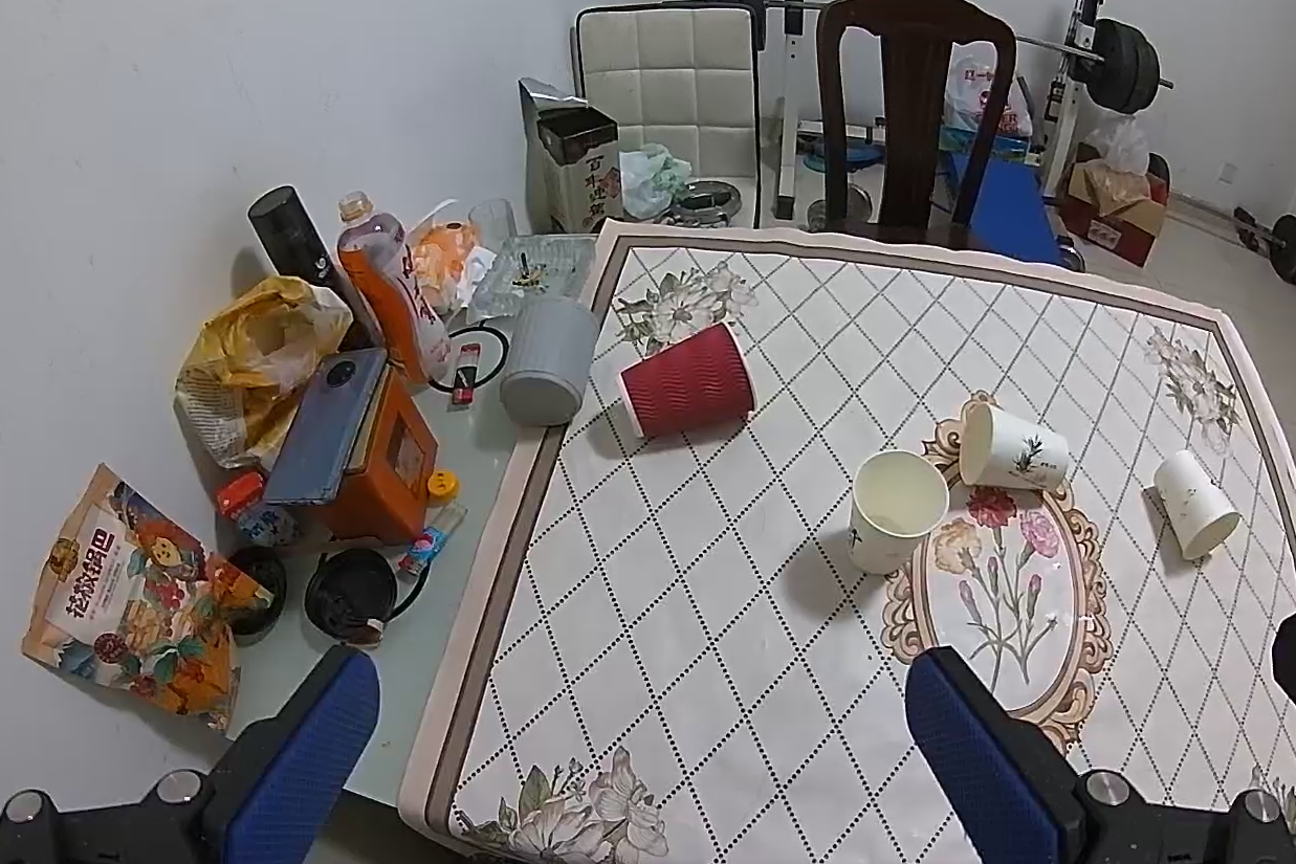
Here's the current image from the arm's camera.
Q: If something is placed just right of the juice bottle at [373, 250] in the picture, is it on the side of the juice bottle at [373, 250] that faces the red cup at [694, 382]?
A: Yes.
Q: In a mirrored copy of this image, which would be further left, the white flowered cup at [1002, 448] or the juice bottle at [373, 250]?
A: The white flowered cup.
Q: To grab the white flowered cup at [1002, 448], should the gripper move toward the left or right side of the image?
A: Right.
